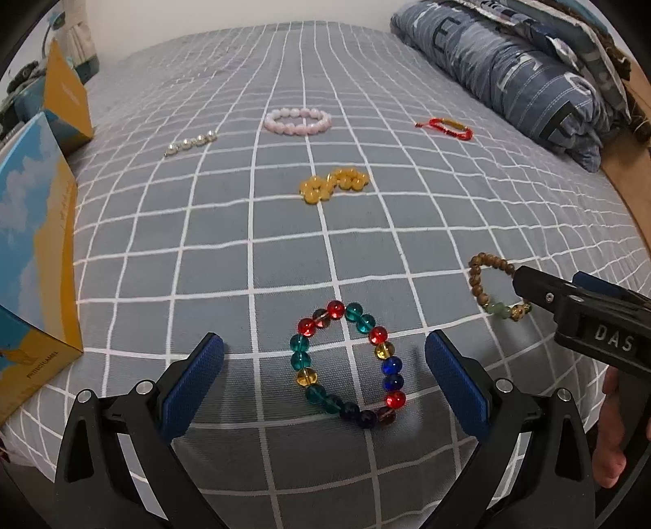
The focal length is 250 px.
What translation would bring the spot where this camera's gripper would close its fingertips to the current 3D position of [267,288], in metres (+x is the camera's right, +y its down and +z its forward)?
(-0.032, -0.022, 0.011)

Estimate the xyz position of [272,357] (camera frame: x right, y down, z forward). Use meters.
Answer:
(-0.026, 0.046, 0.120)

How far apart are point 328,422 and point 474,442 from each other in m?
0.086

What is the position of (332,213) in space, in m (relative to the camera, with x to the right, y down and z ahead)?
(0.006, -0.038, 0.174)

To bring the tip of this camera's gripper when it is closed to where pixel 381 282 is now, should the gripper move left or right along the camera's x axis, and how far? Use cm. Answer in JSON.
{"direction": "right", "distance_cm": 3.6}

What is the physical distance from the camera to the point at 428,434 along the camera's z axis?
0.328 ft

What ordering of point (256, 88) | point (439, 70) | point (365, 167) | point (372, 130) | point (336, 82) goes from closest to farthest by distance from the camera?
point (365, 167) → point (372, 130) → point (256, 88) → point (336, 82) → point (439, 70)

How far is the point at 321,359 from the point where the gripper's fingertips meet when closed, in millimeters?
15

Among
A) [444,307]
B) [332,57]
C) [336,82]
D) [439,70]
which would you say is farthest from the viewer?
[439,70]

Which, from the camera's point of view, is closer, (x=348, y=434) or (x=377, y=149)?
(x=348, y=434)

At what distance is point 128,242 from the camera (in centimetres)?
14.7

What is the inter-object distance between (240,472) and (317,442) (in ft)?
0.135

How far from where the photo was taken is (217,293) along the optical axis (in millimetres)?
136

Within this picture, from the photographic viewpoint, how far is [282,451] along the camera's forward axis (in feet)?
0.303

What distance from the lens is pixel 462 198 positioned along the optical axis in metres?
0.202

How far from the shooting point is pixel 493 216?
0.641ft

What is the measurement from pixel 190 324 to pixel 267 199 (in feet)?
0.338

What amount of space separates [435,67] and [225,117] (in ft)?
2.574

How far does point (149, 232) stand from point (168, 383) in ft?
0.432

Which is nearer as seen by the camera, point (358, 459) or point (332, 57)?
point (358, 459)

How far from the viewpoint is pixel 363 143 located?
0.229 meters

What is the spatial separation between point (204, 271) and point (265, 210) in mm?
60

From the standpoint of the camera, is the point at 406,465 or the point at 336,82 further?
the point at 336,82

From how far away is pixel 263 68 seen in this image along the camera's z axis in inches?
16.26

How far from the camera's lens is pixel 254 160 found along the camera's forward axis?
7.81 inches

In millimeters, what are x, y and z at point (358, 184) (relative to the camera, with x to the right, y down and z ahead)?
(27, -64, 187)

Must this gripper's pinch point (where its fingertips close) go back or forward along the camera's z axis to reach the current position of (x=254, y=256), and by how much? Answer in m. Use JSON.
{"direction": "forward", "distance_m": 0.021}
